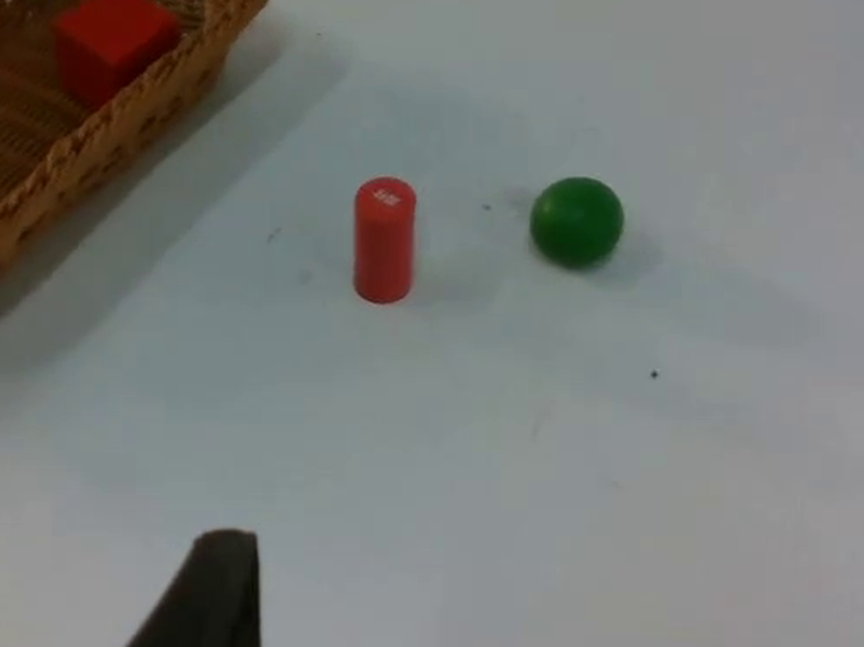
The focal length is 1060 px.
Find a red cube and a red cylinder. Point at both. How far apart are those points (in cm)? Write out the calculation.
Red cube: at (116, 32), depth ~ 57.0 cm
Red cylinder: at (387, 198), depth ~ 48.3 cm
Difference across the image ~ 16.9 cm
Depth difference = 57.0 - 48.3 = 8.7 cm
Straight-line distance = sqrt(difference across the image**2 + depth difference**2) = sqrt(16.9**2 + 8.7**2) = 19.0 cm
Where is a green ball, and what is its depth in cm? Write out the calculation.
Position in the image: (578, 214)
Edge pixels: (530, 223), (623, 223)
Span in pixels = 623 - 530 = 93 px
Physical span ~ 4.3 cm
Distance = focal length * physical span / span in pixels = 1060 * 4.3 / 93 = 49.0 cm
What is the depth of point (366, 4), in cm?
69.0
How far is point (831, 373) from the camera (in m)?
0.480
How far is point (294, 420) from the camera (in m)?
0.478
